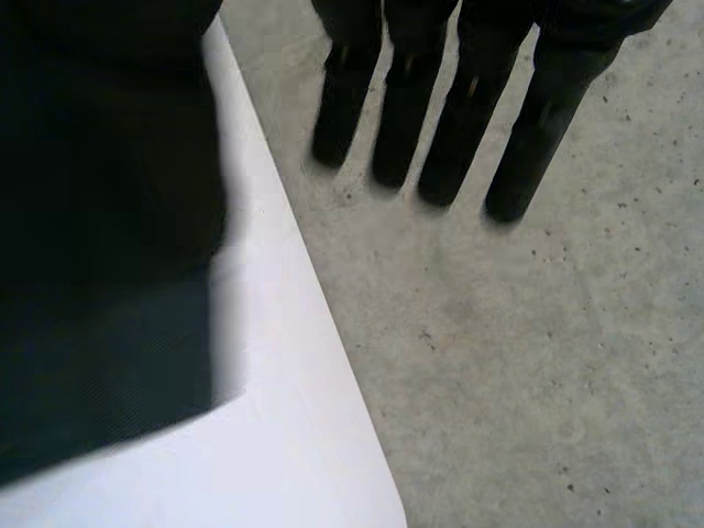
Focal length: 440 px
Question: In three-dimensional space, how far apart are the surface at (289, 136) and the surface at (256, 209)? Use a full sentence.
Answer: The surface at (256, 209) lies at a distance from the surface at (289, 136) of about 156 mm.

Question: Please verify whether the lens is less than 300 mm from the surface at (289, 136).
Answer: no

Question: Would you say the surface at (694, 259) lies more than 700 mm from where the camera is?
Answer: no

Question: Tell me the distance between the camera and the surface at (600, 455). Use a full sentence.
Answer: The camera sees the surface at (600, 455) at a depth of 512 mm.

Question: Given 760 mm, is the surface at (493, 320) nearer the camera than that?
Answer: yes

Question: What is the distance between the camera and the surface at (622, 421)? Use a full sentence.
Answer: The distance between the lens and the surface at (622, 421) is 504 mm.

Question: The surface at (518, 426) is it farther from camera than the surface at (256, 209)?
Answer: yes

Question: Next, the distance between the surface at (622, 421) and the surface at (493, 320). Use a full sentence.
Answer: Taking depth into account, the surface at (622, 421) and the surface at (493, 320) are 187 mm apart.

